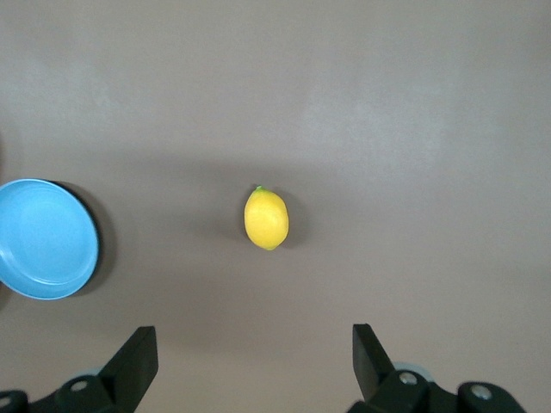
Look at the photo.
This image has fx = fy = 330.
Operator: Tell me the width of the lemon in the real world. [centimetres] A rough figure will do.
Robot: 6 centimetres
Operator: Which would the camera see as farther away: the blue plate or the lemon?
Robot: the blue plate
Operator: Compute the real length of the lemon. [centimetres] A rough figure will do.
Robot: 8 centimetres
